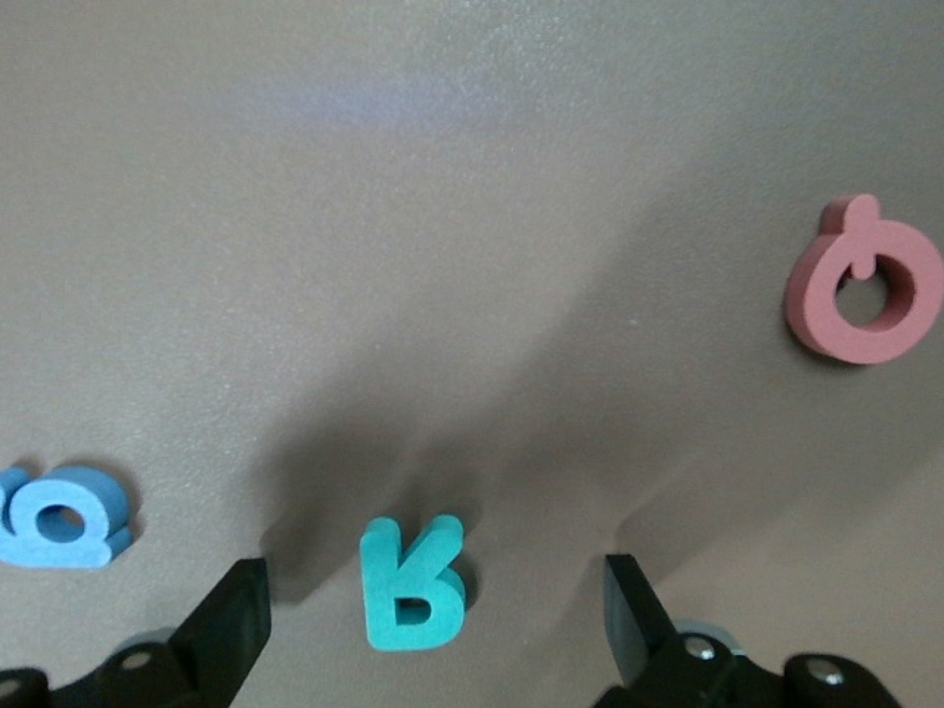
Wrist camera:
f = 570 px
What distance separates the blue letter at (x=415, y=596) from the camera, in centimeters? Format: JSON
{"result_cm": 14.3}

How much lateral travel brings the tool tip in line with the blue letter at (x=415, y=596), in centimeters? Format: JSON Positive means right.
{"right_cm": -0.5}

